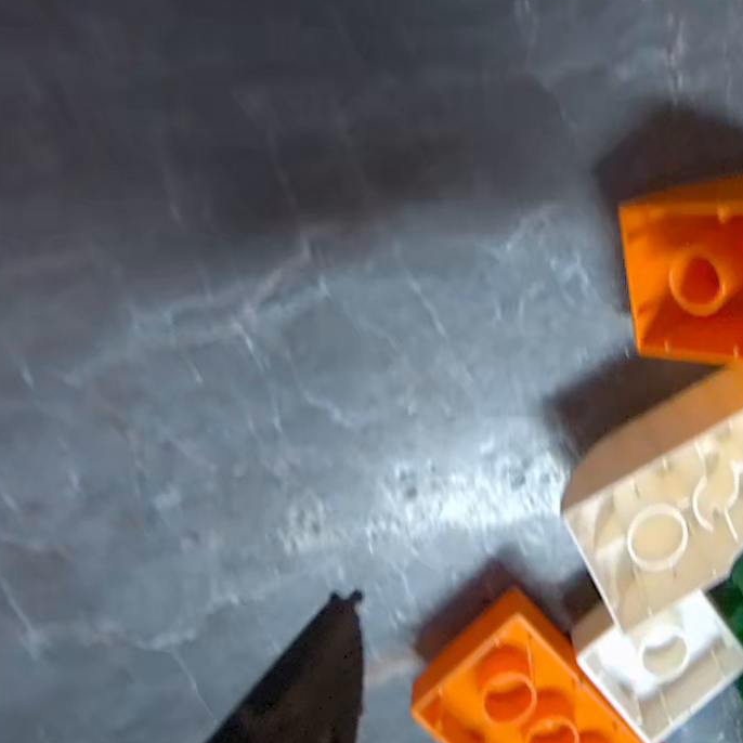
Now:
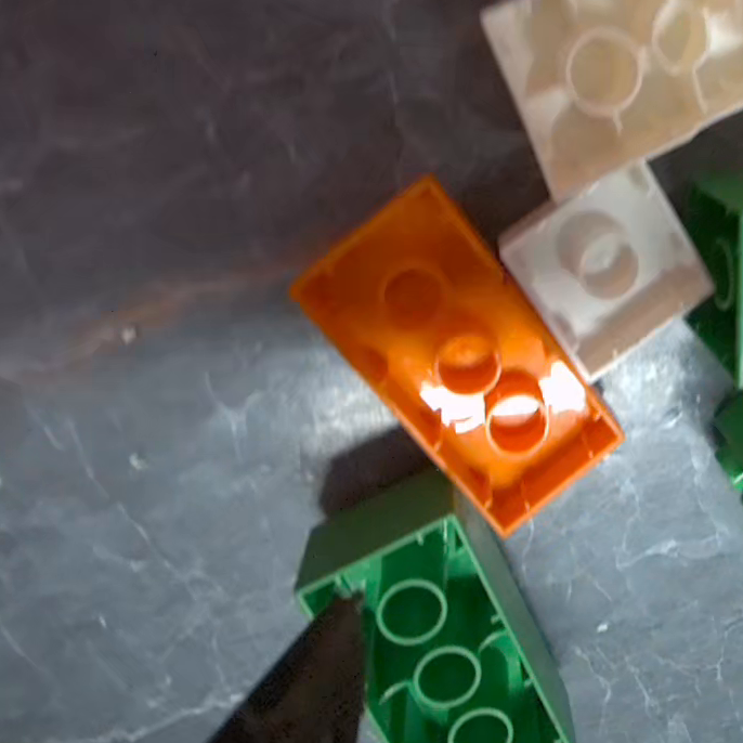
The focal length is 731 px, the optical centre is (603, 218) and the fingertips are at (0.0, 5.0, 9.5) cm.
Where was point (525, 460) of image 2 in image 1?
out of view
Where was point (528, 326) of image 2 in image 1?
[599, 710]
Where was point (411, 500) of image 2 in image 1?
out of view
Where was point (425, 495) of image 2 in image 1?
out of view
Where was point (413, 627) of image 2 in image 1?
out of view
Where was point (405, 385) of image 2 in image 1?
out of view
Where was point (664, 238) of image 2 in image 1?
[709, 632]
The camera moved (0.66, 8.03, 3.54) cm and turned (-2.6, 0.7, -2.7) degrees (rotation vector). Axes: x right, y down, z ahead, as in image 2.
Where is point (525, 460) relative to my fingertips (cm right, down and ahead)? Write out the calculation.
Match in image 1: out of view, so can't triangulate
Estimated depth: about 14.9 cm
Right of the camera: about -1.6 cm
Down from the camera: about 4.6 cm
Offset = (right, down, depth) - fingertips = (-1.6, 4.6, 14.9) - (0.0, 5.0, 9.5) = (-1.6, -0.4, 5.4) cm
Between the fingers? no
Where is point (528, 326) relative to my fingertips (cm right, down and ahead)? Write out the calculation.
Match in image 1: (599, 710)
Lens distortion: small, but non-square pixels can throw off triangulation
Estimated depth: about 14.0 cm
Right of the camera: about -1.5 cm
Down from the camera: about 1.9 cm
Offset = (right, down, depth) - fingertips = (-1.5, 1.9, 14.0) - (0.0, 5.0, 9.5) = (-1.5, -3.1, 4.5) cm
Between the fingers? no
